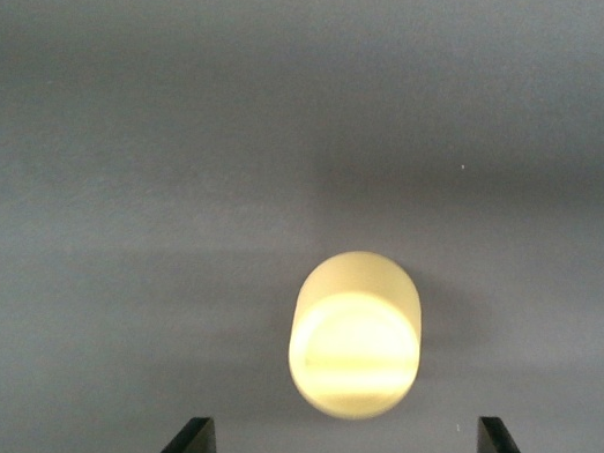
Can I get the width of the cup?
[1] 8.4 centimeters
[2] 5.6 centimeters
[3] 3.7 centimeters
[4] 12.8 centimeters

2

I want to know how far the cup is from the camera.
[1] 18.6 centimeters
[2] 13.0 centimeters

1

